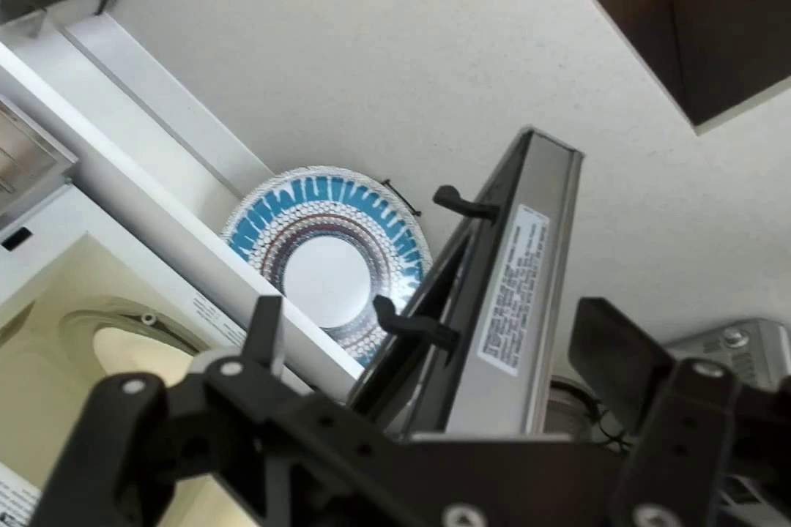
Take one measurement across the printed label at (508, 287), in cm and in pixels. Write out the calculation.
Physical span ≈ 1.9 cm
Edges: (492, 284), (533, 293)
Apparent span = √((533 − 492)² + (293 − 284)²) = 42 px
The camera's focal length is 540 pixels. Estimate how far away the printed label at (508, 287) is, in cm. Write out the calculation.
Distance from the camera = focal length × physical span / apparent span = 540 × 1.9 / 42 = 24.4 cm
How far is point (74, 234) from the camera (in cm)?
50.5
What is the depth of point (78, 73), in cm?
95.5
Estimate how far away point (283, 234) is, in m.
0.971
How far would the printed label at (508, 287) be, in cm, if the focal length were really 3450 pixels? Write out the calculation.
Distance from the camera = focal length × physical span / apparent span = 3450 × 1.9 / 42 = 156.1 cm
